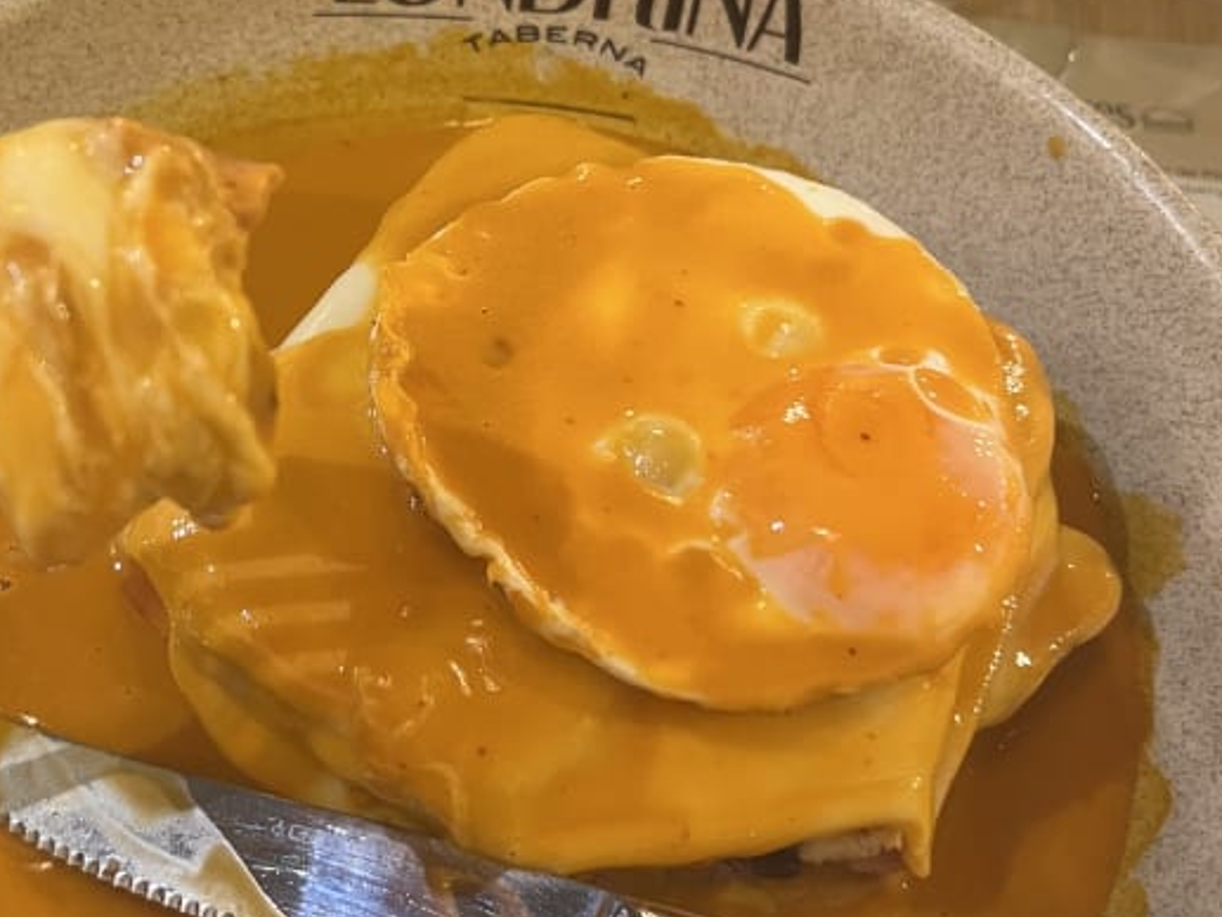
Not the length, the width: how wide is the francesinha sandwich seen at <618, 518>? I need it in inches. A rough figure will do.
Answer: 4
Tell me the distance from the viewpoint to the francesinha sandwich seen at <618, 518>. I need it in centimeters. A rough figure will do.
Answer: 34
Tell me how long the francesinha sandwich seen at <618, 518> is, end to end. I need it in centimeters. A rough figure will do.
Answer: 16
